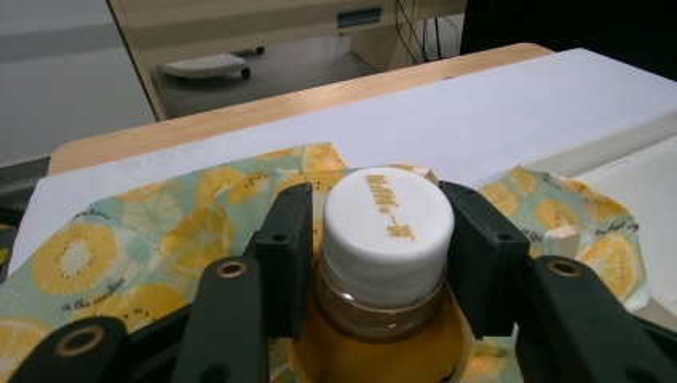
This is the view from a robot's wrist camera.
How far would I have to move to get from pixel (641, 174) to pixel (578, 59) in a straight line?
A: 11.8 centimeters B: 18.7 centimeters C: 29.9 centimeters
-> C: 29.9 centimeters
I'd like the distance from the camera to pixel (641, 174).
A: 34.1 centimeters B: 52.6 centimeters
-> A: 34.1 centimeters
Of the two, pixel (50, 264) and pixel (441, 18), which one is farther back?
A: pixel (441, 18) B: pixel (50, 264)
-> A: pixel (441, 18)
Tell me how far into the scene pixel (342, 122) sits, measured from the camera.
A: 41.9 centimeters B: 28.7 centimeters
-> A: 41.9 centimeters
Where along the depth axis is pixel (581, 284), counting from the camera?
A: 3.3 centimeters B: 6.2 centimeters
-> B: 6.2 centimeters
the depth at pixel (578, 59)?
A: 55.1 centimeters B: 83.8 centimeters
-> A: 55.1 centimeters
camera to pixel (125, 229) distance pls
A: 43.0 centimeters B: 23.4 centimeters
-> B: 23.4 centimeters
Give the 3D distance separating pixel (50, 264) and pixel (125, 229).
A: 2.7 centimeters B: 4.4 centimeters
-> B: 4.4 centimeters
